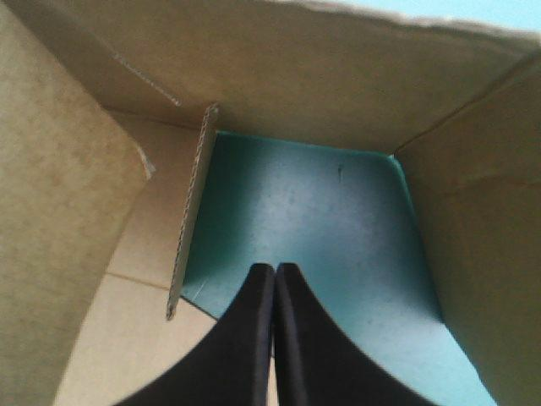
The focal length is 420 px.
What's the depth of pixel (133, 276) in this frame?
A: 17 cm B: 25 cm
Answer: B: 25 cm
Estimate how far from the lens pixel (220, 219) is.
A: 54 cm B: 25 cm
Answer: B: 25 cm
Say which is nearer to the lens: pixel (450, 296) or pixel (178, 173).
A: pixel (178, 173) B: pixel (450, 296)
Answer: B: pixel (450, 296)
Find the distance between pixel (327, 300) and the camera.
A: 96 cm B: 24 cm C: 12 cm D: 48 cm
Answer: B: 24 cm
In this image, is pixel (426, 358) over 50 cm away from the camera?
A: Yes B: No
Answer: B: No
